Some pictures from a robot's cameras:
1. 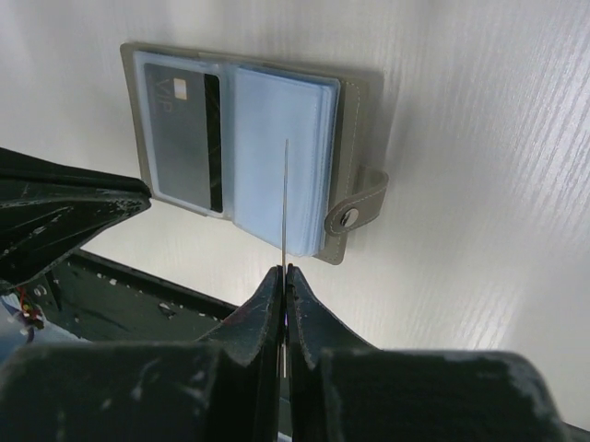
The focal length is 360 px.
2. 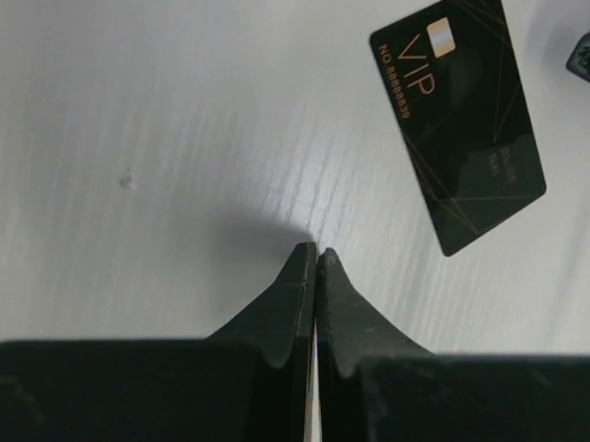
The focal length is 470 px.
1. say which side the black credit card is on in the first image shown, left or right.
left
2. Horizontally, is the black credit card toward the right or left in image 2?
right
